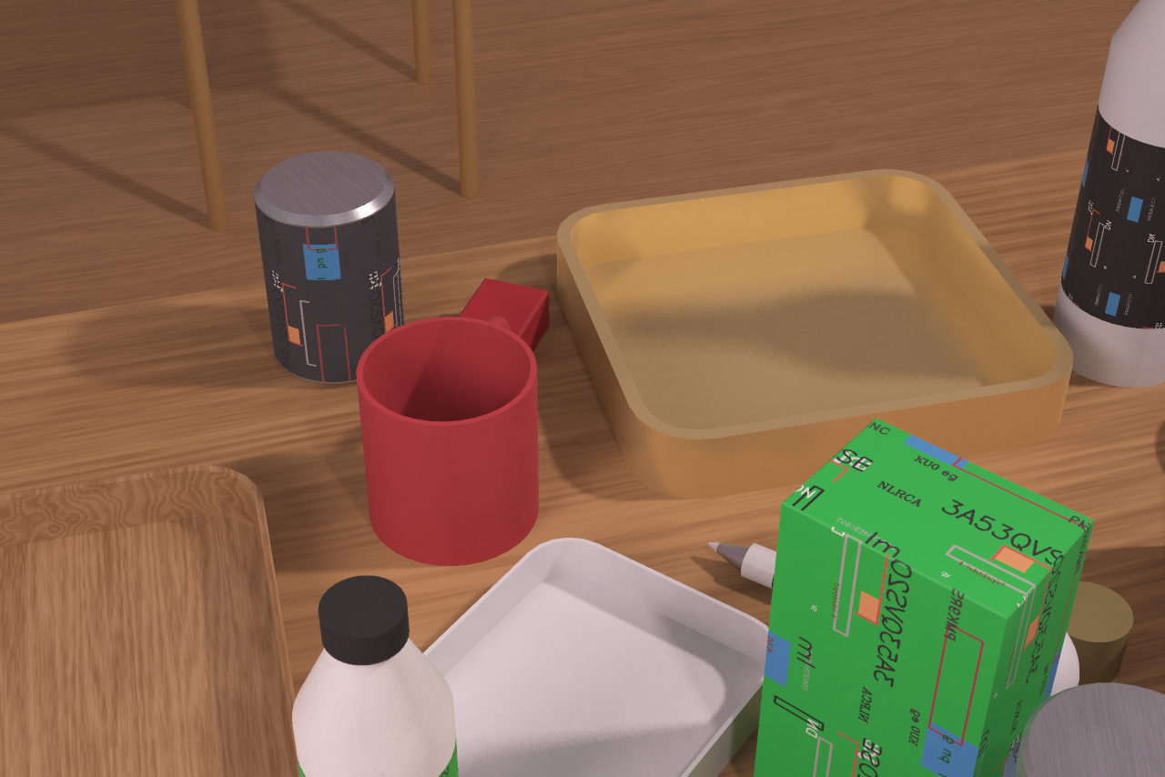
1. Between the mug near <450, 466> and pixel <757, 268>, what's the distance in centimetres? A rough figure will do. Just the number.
31
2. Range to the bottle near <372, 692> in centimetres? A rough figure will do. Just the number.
59
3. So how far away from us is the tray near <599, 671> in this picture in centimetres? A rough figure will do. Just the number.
78
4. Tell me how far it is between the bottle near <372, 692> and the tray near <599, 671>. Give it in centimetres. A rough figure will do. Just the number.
21
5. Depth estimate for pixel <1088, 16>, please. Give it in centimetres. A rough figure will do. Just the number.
315
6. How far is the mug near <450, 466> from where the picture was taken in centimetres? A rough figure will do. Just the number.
80
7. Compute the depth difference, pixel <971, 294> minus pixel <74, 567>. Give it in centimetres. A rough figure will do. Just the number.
18
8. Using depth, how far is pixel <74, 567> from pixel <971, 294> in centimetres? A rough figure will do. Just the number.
53
